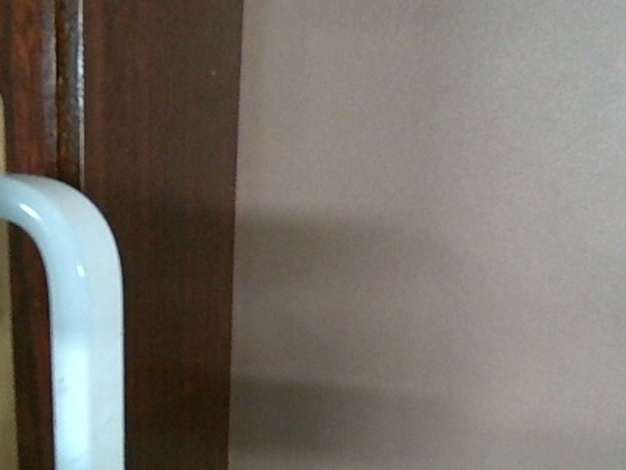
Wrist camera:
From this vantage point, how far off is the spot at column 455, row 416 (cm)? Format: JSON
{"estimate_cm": 24.1}
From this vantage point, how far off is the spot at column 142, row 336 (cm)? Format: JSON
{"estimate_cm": 18.7}
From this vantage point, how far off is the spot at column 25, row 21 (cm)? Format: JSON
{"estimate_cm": 13.9}
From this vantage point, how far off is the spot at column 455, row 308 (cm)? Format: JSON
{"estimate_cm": 23.7}
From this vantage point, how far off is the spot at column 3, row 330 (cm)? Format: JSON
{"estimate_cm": 13.3}
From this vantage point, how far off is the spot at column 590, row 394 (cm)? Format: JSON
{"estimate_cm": 22.6}
